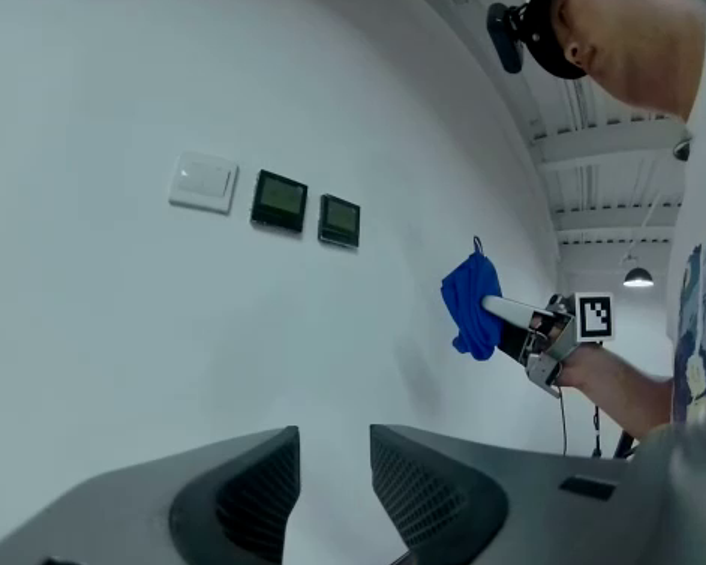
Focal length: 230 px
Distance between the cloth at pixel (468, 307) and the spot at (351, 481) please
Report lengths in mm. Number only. 450
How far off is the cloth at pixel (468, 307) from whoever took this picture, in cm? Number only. 31.1
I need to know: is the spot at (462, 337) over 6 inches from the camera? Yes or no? Yes.
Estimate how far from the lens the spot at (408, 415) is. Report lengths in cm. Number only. 50.6
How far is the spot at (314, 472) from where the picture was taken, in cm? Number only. 34.6
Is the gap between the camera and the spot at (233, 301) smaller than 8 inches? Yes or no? No.
